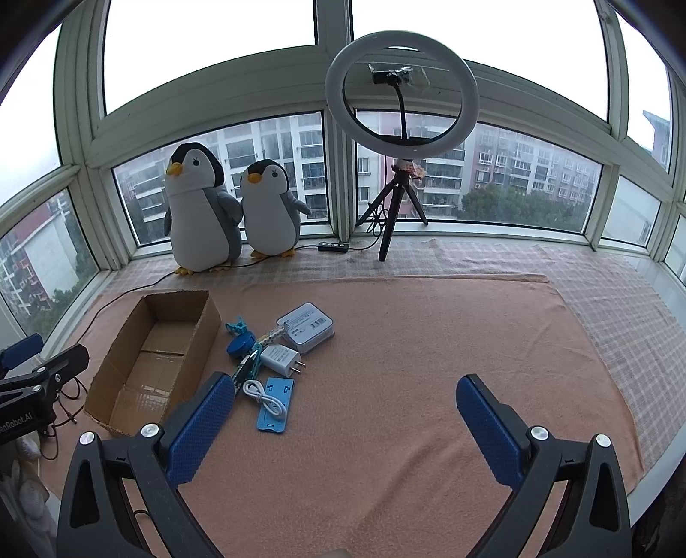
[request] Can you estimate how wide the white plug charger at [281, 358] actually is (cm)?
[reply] 3.9 cm
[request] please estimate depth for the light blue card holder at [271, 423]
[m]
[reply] 0.292 m
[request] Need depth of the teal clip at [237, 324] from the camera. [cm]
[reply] 39.8 cm
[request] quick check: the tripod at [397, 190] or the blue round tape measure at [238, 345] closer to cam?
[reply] the blue round tape measure
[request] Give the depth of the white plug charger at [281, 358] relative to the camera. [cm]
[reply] 34.8 cm
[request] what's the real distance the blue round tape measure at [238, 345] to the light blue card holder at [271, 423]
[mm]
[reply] 127 mm
